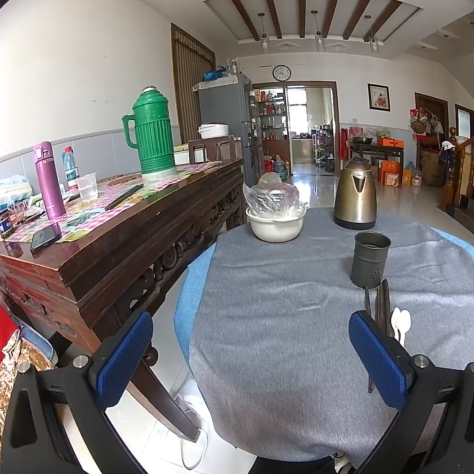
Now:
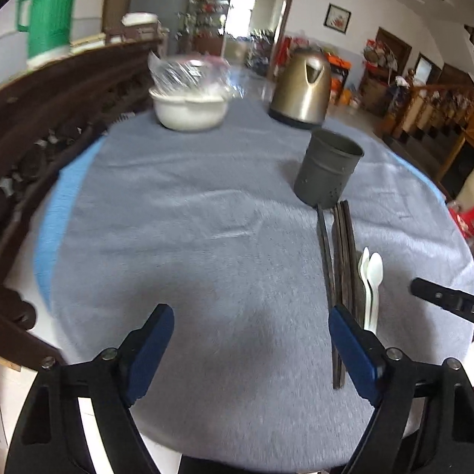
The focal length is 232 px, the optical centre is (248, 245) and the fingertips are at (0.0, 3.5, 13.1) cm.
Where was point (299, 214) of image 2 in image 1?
[352, 293]
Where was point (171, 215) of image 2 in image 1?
[271, 298]
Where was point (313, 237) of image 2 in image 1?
[361, 306]
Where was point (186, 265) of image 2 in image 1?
[281, 325]
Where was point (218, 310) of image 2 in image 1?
[299, 348]
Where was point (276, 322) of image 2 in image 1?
[333, 354]
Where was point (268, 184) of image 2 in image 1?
[332, 276]
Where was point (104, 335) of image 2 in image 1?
[229, 359]
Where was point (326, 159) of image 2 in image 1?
[365, 253]
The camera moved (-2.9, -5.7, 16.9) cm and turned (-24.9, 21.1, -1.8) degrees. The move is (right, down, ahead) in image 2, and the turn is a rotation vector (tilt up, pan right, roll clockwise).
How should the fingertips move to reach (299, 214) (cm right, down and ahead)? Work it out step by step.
In image 1: (352, 293)
Lens distortion: too large to triangulate
Depth ~ 31.3 cm
Right of the camera ~ 7.1 cm
Down from the camera ~ -4.2 cm
Offset = (right, down, depth) - fingertips = (7.1, -4.2, 31.3) - (0.0, 3.5, 13.1) = (7.1, -7.7, 18.2) cm
Between the fingers? no
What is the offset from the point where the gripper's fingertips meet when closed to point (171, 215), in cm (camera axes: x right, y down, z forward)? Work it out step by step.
In image 1: (271, 298)
Lens distortion: too large to triangulate
Depth ~ 27.3 cm
Right of the camera ~ -9.4 cm
Down from the camera ~ -3.7 cm
Offset = (right, down, depth) - fingertips = (-9.4, -3.7, 27.3) - (0.0, 3.5, 13.1) = (-9.4, -7.2, 14.2) cm
Between the fingers? no
